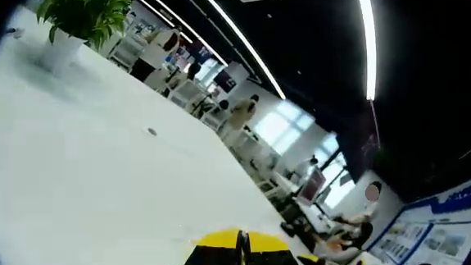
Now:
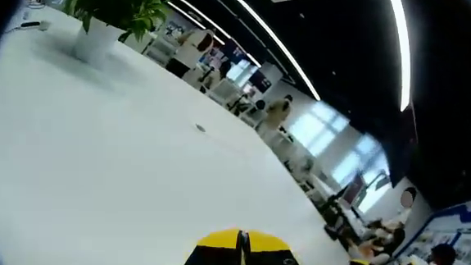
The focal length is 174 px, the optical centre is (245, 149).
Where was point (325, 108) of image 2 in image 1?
[291, 107]
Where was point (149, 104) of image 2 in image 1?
[106, 111]
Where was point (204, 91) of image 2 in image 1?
[167, 93]
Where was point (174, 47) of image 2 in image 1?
[141, 47]
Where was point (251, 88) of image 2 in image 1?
[215, 88]
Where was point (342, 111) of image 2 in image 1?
[308, 110]
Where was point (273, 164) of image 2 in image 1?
[230, 165]
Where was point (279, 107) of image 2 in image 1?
[245, 107]
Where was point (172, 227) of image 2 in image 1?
[119, 224]
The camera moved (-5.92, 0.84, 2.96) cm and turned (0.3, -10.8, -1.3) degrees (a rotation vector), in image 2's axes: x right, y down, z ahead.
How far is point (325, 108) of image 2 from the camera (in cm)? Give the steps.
Same point in image 1: (291, 107)
Lens distortion: too large to triangulate
Depth ≈ 509.9 cm
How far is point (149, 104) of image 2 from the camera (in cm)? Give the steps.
Same point in image 1: (106, 111)
Lens distortion: too large to triangulate
Depth ≈ 40.9 cm
